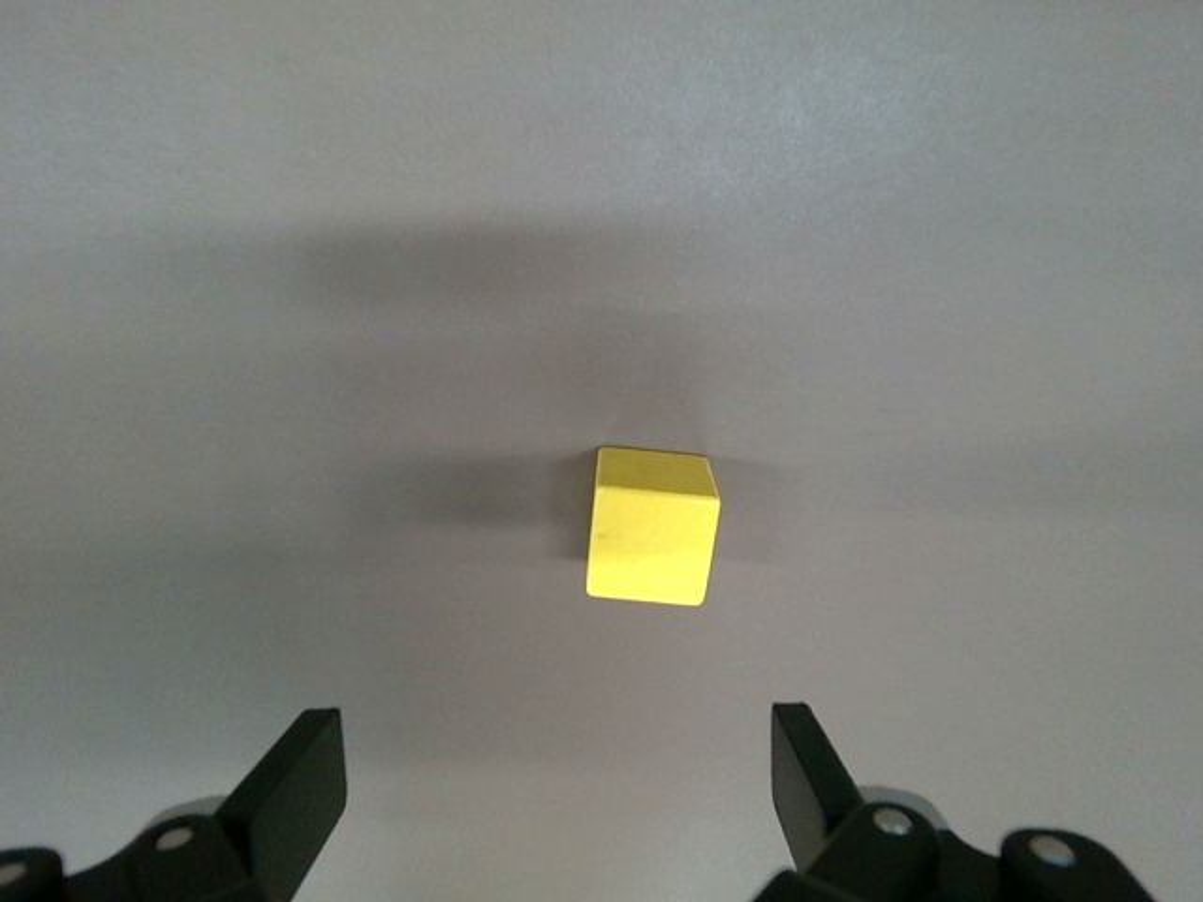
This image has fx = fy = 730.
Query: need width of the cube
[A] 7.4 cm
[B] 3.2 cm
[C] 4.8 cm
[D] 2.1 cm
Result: [C]
